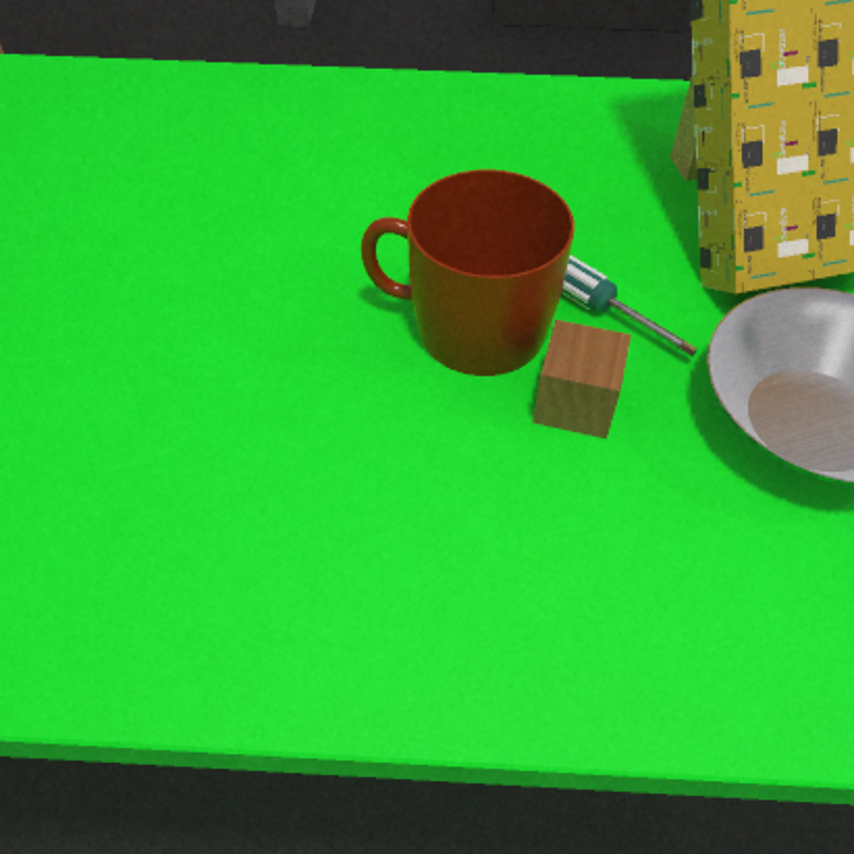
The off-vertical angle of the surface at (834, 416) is 90 degrees.
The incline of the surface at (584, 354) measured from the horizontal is 0 degrees.
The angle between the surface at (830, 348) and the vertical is 46 degrees.
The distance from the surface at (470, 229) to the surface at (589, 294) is 4 in.
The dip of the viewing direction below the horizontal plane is 52 degrees.
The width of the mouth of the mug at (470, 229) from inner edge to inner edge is 4 in.
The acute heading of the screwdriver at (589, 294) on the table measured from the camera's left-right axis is 44 degrees.
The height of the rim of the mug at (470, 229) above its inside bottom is 3 in.
